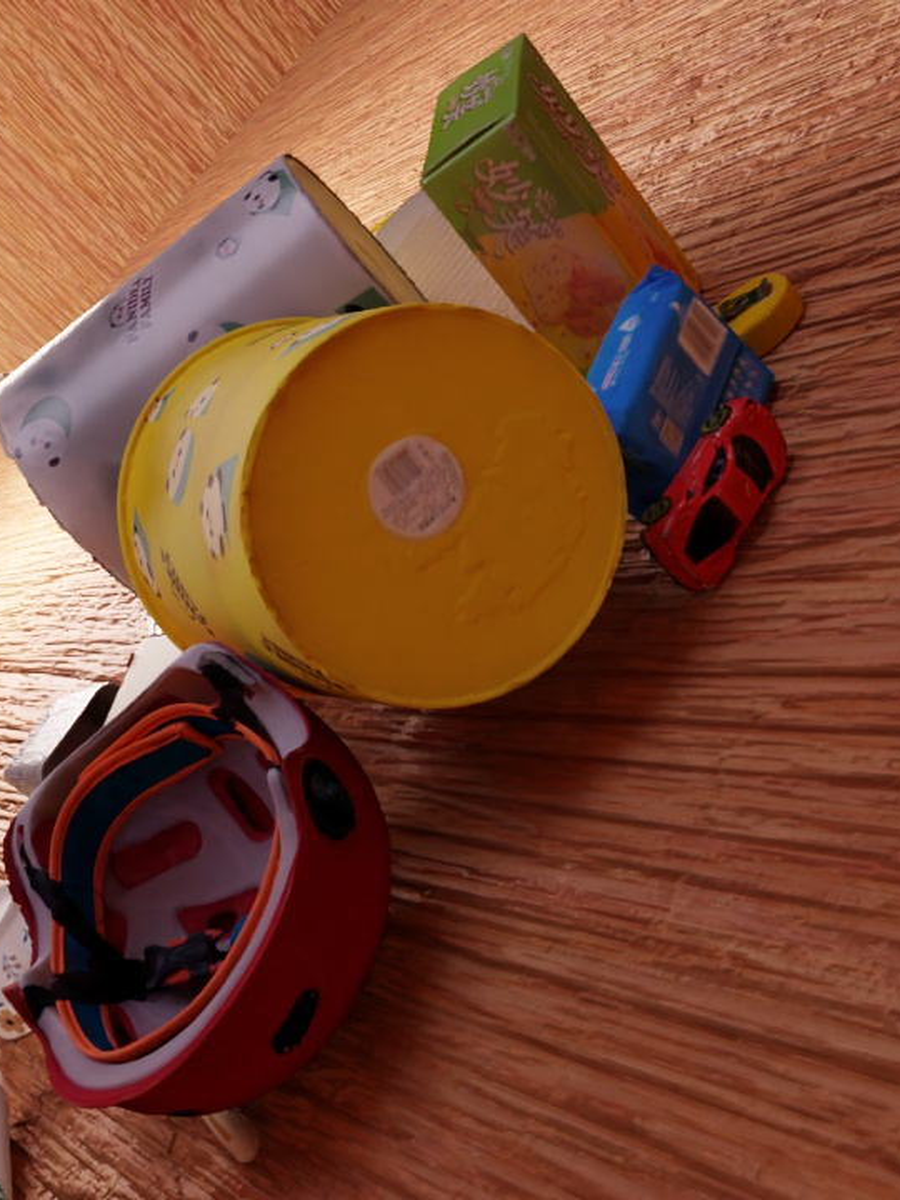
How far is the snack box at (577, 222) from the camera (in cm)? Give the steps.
Edges: (446, 86), (614, 316)
Actual size: about 17.4 cm
Size in the image = sqrt((614 - 446)^2 + (316 - 86)^2) = 285 px
Focal length: about 1530 px
Depth = focal length * actual size / size in the image = 1530 * 17.4 / 285 = 93.4 cm
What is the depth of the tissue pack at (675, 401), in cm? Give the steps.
Edges: (627, 504), (772, 372)
Actual size: about 10.6 cm
Size in the image = sqrt((772 - 627)^2 + (504 - 372)^2) = 196 px
Depth = focal length * actual size / size in the image = 1530 * 10.6 / 196 = 82.7 cm
